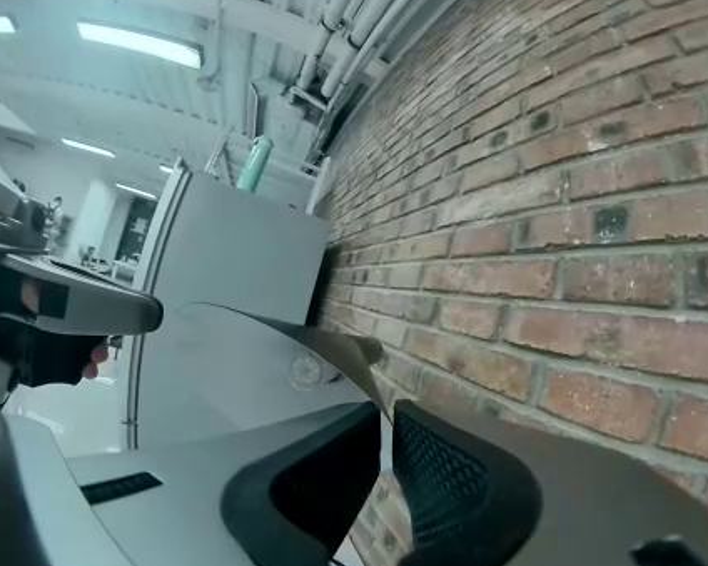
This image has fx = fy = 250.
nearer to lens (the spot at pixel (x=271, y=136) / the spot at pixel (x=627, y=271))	The spot at pixel (x=627, y=271)
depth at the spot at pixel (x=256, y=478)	0.054 metres
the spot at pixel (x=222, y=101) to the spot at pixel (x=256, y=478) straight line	3.129 metres
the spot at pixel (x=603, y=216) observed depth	0.175 metres
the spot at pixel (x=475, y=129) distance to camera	0.395 metres
